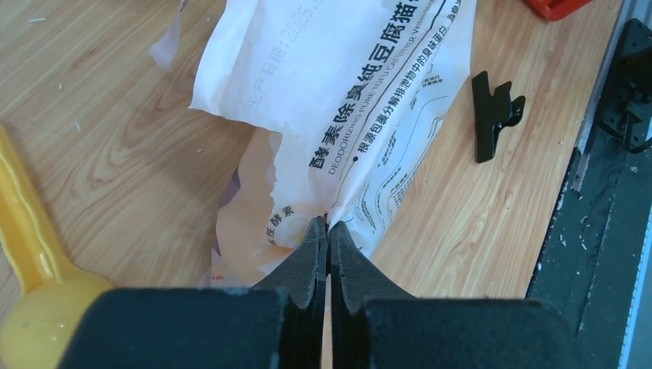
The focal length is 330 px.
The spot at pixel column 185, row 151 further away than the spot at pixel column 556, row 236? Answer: Nope.
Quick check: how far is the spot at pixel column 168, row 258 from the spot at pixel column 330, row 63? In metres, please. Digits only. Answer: 0.185
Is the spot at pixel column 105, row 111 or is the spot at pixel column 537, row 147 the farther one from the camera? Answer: spot at pixel column 537, row 147
